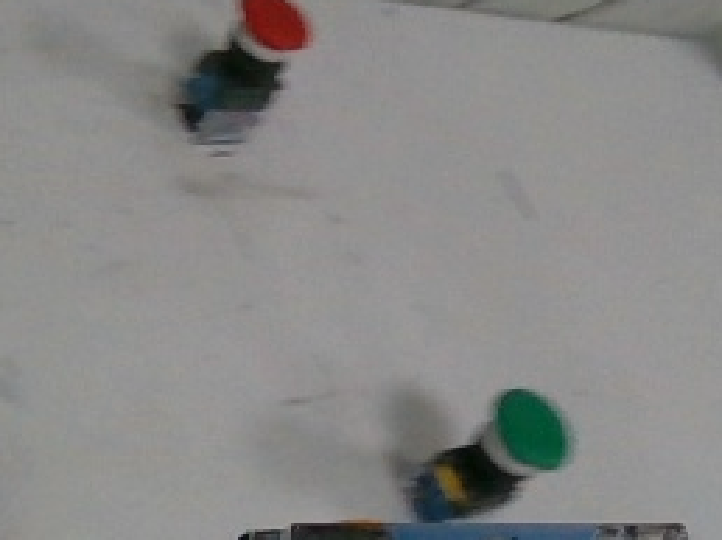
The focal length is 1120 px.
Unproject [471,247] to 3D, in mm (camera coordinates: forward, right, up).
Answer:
(638, 63, 12)

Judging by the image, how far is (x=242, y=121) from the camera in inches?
22.26

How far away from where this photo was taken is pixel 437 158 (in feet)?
2.206

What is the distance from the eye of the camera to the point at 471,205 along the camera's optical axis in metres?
0.663

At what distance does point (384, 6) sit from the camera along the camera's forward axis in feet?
2.448

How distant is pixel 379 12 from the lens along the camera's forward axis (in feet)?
2.415

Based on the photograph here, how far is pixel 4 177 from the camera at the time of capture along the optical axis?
479 mm

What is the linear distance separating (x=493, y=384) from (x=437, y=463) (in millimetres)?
113

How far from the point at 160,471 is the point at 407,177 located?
0.269 metres

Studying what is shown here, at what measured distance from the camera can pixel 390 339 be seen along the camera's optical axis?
1.821 feet

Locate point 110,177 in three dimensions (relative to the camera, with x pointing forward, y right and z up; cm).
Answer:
(51.4, -11.5, 4.2)

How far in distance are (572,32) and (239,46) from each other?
435 millimetres

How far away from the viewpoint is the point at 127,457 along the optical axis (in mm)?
428

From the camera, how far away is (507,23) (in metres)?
0.838

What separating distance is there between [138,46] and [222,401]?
0.210m

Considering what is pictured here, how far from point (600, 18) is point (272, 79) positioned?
399mm

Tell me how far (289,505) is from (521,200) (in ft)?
1.002

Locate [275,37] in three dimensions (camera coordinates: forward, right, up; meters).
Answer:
(0.527, -0.040, 0.108)
